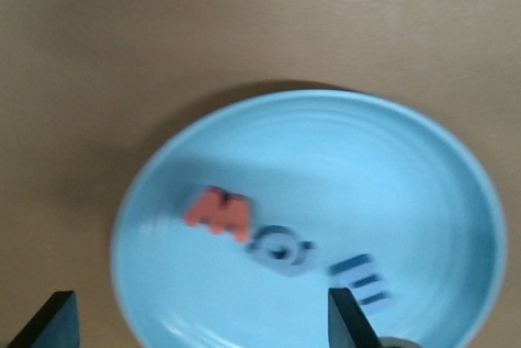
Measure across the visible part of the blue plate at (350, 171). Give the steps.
True span ≈ 19.1 cm
Opposite edges: (117, 294), (494, 192)
Span in pixels = √((494 − 117)² + (294 − 192)²) = 391 px
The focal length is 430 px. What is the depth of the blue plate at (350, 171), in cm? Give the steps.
Depth = focal length × true span / span in pixels = 430 × 19.1 / 391 = 21.0 cm
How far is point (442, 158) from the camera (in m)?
0.200
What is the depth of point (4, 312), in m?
0.260
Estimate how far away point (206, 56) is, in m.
0.201
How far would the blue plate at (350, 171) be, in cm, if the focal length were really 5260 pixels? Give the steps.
Depth = focal length × true span / span in pixels = 5260 × 19.1 / 391 = 256.9 cm
